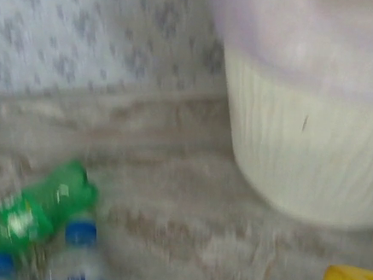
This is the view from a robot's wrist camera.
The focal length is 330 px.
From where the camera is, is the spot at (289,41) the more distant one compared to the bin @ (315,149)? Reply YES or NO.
NO.
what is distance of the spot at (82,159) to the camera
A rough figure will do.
That's 0.44 metres.
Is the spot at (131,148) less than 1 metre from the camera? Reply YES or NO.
YES.
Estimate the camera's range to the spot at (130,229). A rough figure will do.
Close to 0.37 metres.
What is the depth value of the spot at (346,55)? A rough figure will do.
I'd estimate 0.17 metres.
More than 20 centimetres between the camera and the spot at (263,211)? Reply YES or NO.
YES.
